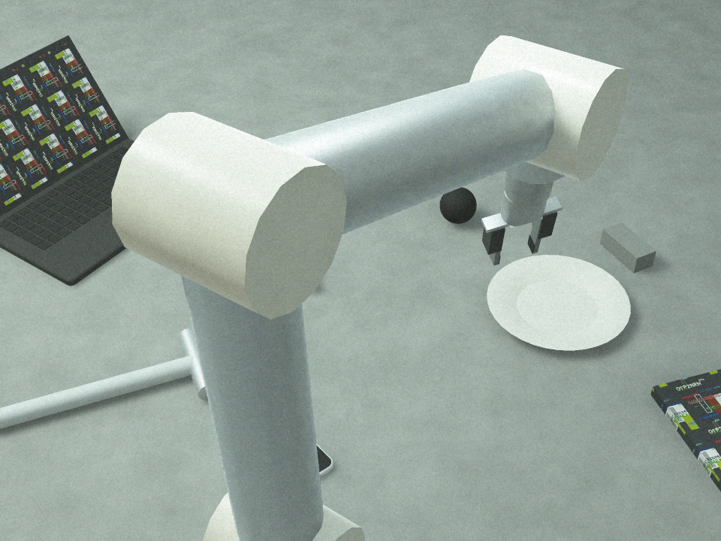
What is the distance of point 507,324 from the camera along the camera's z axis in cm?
128.8

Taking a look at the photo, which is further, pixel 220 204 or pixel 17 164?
pixel 17 164

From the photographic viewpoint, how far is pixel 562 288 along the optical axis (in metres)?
1.36

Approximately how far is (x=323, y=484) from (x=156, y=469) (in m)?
0.20

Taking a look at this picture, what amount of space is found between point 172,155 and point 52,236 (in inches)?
36.15

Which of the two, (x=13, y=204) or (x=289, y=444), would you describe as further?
(x=13, y=204)

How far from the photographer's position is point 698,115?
5.605ft

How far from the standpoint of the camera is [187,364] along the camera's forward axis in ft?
4.03

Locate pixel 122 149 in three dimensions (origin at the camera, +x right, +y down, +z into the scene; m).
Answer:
(-0.407, -0.206, 1.630)

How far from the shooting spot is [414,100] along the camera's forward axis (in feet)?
2.44

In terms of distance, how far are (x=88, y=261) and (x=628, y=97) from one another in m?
1.01

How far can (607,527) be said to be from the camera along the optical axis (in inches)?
41.73

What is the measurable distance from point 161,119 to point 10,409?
0.68 meters

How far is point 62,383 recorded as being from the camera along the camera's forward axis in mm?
1238

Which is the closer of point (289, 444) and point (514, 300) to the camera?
point (289, 444)

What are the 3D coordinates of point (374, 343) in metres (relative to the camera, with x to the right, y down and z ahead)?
(0.019, 0.098, 1.284)

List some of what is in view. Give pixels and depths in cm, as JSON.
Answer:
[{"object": "laptop", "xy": [58, 164], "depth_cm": 156.7}, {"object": "plate", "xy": [558, 302], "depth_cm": 133.5}]

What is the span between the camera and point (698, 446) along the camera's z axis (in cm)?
112.5
